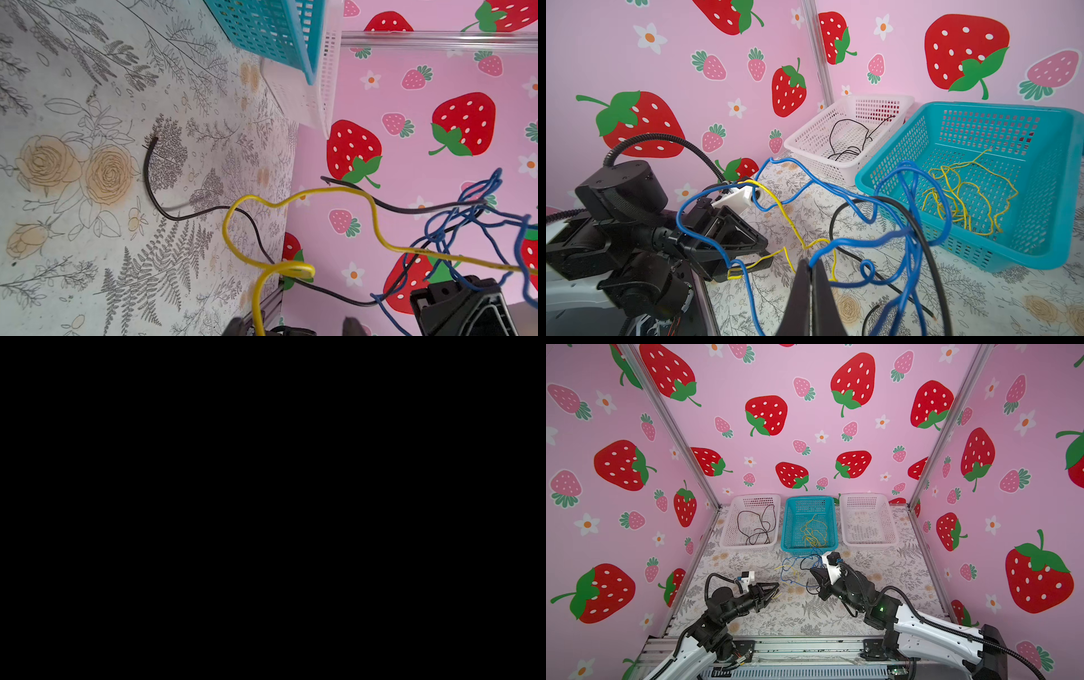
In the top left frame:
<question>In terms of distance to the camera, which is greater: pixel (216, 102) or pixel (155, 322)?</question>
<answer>Pixel (216, 102).</answer>
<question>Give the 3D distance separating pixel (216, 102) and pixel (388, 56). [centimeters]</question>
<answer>71.3 cm.</answer>
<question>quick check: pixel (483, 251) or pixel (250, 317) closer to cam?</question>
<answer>Pixel (250, 317).</answer>
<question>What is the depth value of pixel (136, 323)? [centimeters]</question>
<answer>23.9 cm.</answer>
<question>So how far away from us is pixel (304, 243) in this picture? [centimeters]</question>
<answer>79.7 cm.</answer>
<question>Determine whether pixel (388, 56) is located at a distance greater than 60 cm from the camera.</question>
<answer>Yep.</answer>
